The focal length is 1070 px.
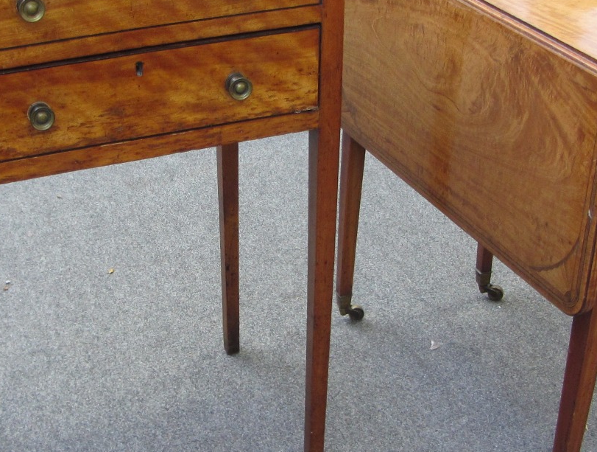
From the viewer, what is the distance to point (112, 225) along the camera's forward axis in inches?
93.3

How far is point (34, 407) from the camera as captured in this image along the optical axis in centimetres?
186

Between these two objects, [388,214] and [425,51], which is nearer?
[425,51]

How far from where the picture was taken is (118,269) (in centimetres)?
222

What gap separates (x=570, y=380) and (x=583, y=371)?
27mm

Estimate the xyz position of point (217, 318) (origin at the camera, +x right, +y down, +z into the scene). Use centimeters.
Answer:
(-16, 18, 209)

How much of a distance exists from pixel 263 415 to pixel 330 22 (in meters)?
0.77

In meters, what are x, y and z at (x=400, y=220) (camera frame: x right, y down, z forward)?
(0.23, -0.01, 2.42)

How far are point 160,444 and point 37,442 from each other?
20 cm

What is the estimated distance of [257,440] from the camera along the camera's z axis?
5.92ft

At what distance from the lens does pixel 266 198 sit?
2.50m

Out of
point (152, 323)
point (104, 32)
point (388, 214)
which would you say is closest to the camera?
point (104, 32)

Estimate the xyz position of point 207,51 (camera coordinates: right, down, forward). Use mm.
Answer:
(-113, -215, 1325)

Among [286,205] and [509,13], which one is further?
[286,205]

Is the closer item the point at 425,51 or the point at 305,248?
the point at 425,51

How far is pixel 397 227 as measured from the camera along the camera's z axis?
7.85ft

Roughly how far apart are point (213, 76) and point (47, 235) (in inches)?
43.2

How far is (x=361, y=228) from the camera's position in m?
2.39

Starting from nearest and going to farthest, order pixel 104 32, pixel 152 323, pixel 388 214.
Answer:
pixel 104 32 < pixel 152 323 < pixel 388 214

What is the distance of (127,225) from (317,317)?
0.90m

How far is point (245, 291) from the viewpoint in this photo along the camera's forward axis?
85.8 inches

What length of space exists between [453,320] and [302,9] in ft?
3.05

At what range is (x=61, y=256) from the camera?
2.26 metres
